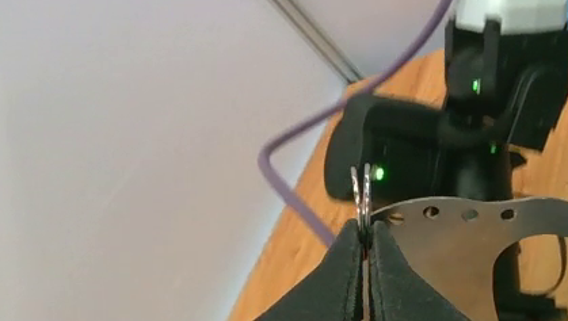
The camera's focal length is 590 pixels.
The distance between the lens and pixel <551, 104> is 13.1 inches.
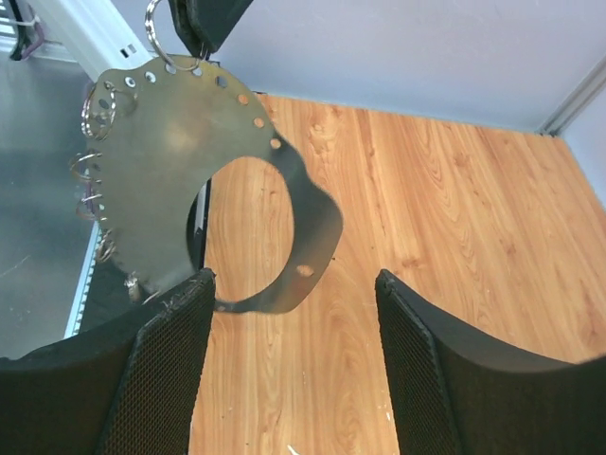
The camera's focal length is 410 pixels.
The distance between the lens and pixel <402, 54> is 28.6 inches.
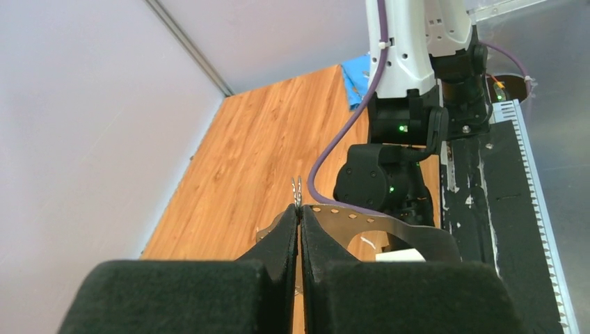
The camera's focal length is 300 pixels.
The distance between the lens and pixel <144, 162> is 32.7 inches.
